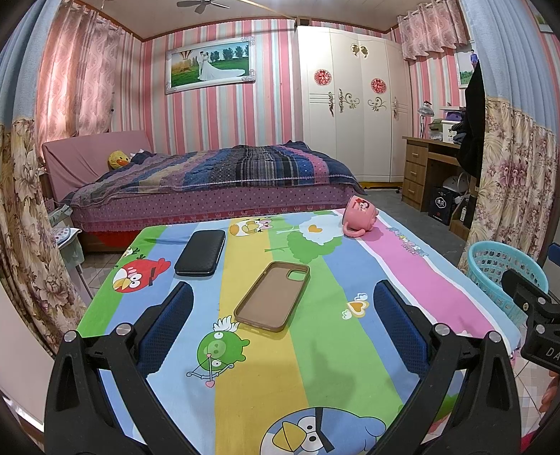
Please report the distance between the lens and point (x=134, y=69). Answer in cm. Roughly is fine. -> The camera is 208 cm from point (x=134, y=69).
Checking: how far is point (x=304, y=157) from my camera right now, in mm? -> It's about 1392 mm away.
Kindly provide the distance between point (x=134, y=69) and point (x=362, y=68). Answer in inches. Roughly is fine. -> My estimate is 126 in.
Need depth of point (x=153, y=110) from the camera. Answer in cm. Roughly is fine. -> Roughly 255 cm.
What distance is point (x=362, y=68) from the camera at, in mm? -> Somewhere near 2086 mm.
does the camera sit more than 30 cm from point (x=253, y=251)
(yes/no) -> Yes.
